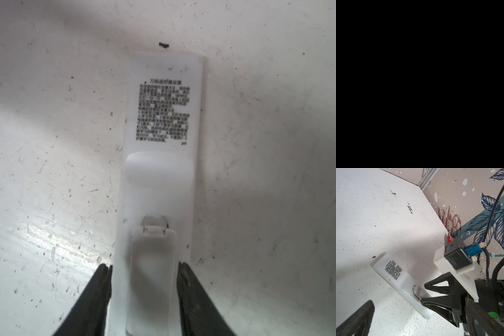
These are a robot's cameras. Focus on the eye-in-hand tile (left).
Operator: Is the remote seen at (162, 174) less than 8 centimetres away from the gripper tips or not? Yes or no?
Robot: yes
